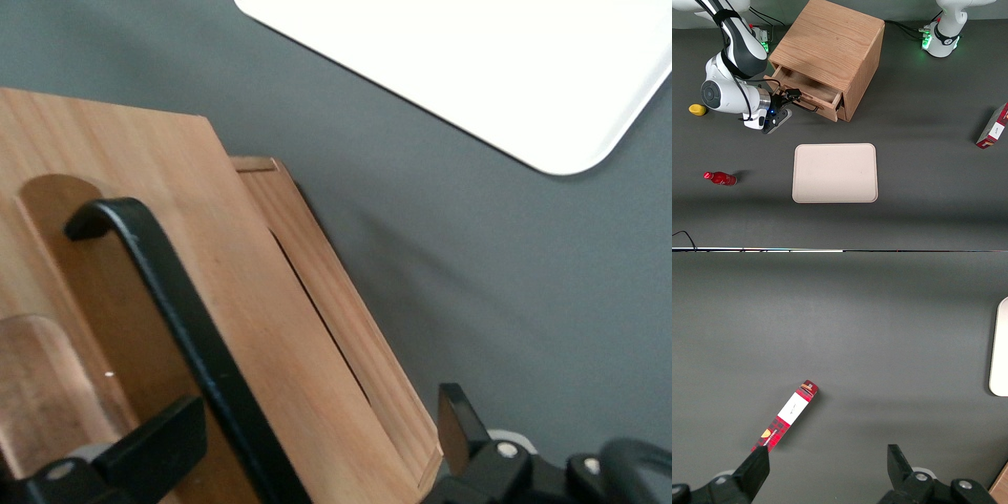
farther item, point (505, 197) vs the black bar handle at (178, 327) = Point (505, 197)
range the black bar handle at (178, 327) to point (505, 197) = 27.9 cm
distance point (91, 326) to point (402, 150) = 28.3 cm
